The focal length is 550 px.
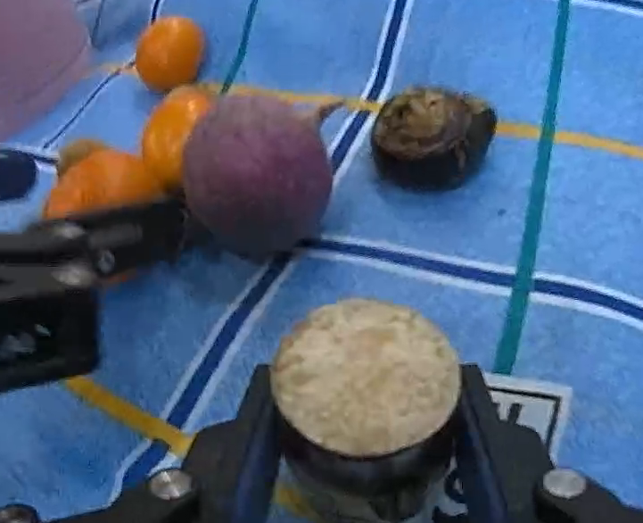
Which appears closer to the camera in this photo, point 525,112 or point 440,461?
point 440,461

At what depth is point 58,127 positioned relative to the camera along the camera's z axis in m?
0.26

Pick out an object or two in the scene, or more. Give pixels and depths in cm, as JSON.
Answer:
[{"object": "cut fruit", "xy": [366, 419], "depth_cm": 9.7}]

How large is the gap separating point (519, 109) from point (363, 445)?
0.543 ft

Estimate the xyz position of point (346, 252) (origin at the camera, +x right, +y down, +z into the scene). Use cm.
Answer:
(0.8, -0.3, 17.6)

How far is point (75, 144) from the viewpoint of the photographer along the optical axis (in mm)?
206

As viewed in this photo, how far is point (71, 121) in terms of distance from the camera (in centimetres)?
26.4

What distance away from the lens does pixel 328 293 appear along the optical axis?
0.17m

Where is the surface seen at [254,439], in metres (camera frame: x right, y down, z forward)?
(-0.012, 0.032, 0.093)

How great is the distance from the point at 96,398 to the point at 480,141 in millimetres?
152

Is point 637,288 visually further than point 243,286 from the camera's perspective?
No

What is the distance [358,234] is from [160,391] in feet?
0.26

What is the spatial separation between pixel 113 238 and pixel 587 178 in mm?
158

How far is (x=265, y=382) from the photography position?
0.11 metres

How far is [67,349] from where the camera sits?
9.1cm

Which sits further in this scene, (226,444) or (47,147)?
(47,147)

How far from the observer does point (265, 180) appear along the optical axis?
6.09 inches

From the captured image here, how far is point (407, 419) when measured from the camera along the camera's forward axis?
0.315 ft
